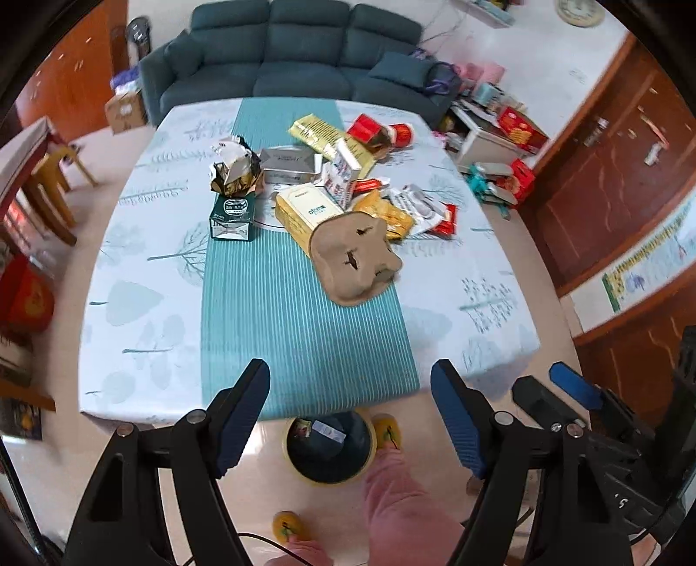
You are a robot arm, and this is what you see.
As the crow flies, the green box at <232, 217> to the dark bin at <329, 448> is 80 centimeters.
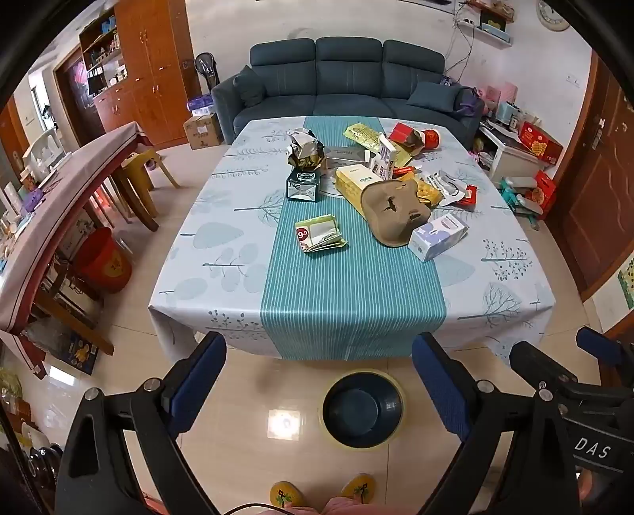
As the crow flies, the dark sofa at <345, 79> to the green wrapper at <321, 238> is 207 centimeters.
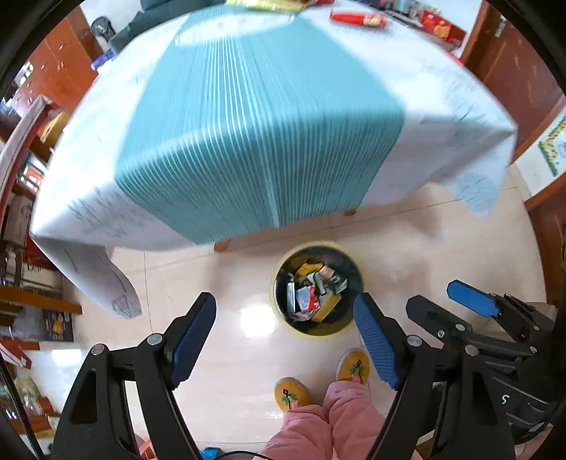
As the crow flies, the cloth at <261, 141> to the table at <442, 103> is 17 centimeters.
